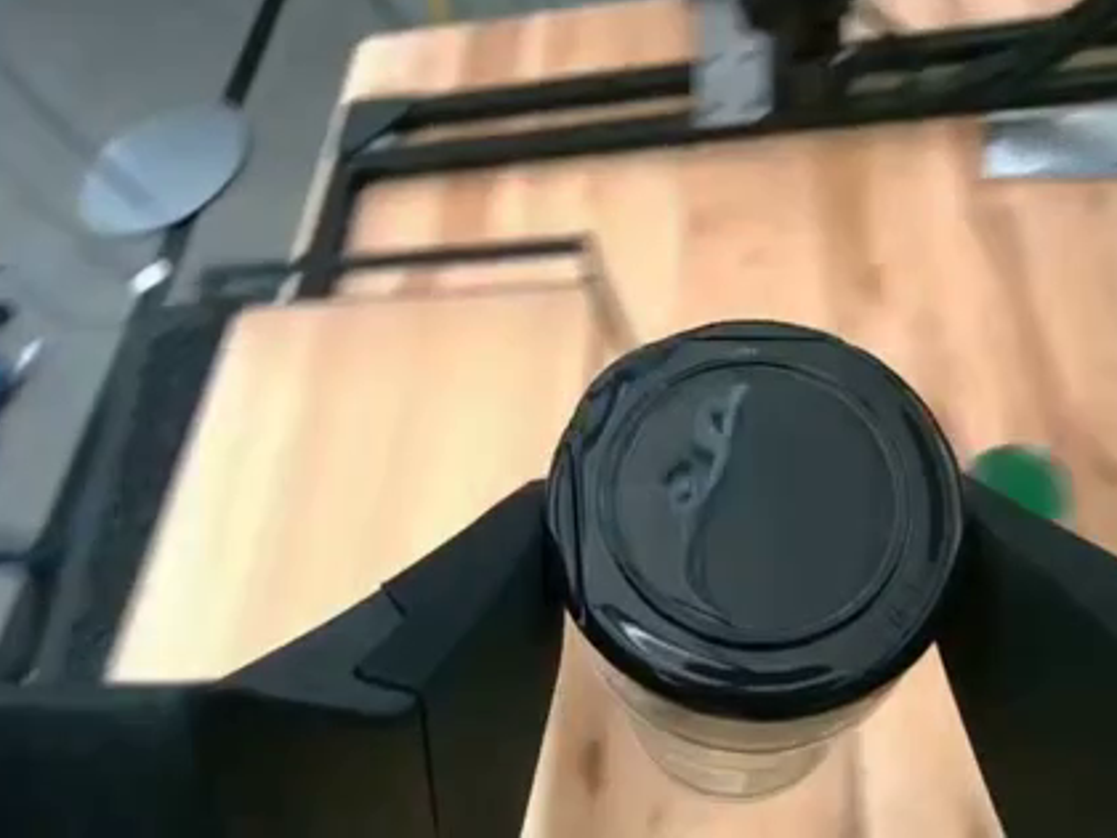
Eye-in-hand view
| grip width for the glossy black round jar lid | 4.3 centimetres |
